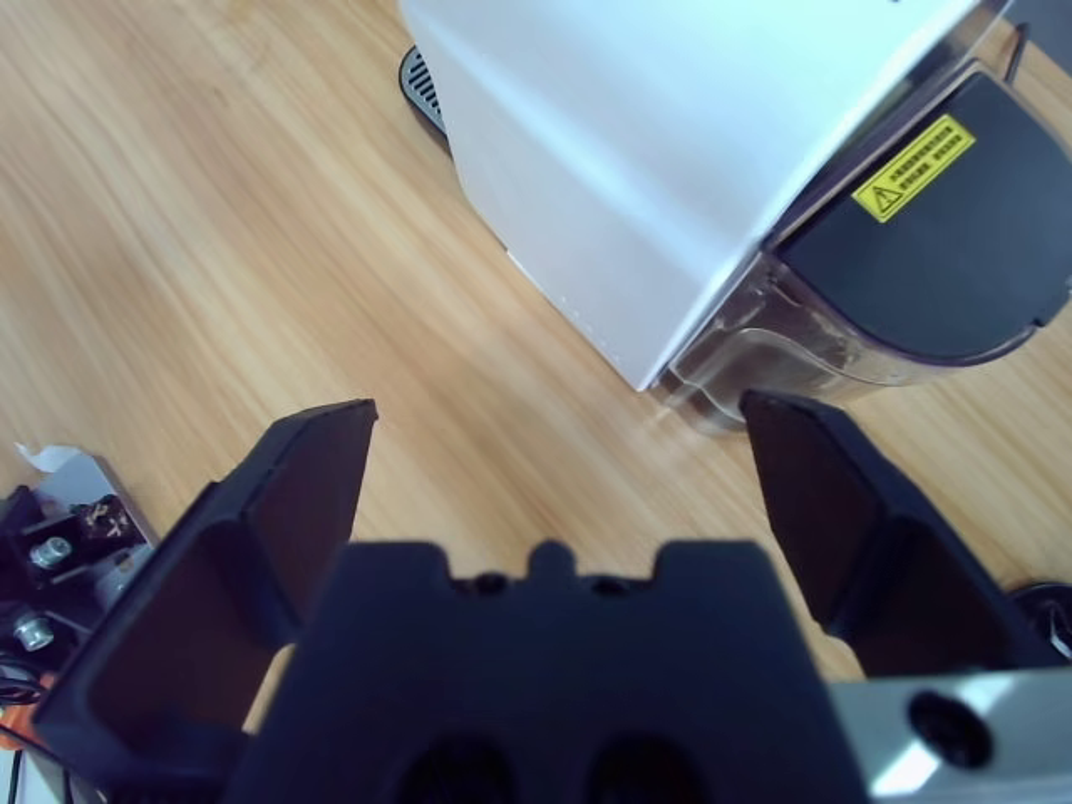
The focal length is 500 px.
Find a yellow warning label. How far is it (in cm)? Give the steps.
Position in the image: (913, 168)
Edges: (899, 152), (929, 184)
Size in pixels = sqrt((929 - 899)**2 + (184 - 152)**2) = 44 px
True size ~ 1.3 cm
Distance from the camera = focal length * true size / size in pixels = 500 * 1.3 / 44 = 14.8 cm
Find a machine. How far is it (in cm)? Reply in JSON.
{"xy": [670, 151], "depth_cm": 14.5}
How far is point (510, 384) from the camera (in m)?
0.310
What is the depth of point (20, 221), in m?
0.328
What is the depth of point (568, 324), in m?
0.319
